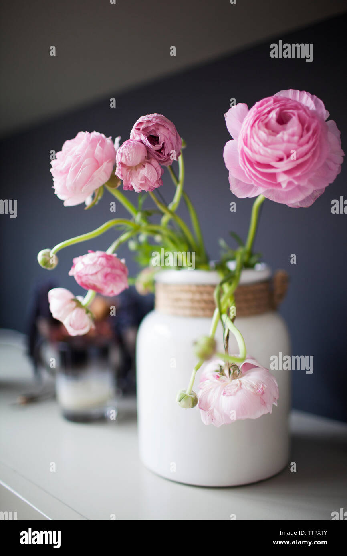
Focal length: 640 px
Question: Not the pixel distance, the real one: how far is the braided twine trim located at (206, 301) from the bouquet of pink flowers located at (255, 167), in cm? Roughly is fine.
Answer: 19 cm.

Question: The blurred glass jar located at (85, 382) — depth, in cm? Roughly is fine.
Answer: 76 cm.

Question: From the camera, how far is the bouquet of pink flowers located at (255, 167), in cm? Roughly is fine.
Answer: 44 cm.

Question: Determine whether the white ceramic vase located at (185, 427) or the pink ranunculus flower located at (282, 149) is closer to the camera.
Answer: The pink ranunculus flower.

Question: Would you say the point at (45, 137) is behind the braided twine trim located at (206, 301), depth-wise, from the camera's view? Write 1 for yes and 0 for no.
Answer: 1

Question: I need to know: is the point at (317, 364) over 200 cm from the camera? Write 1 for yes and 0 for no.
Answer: 0

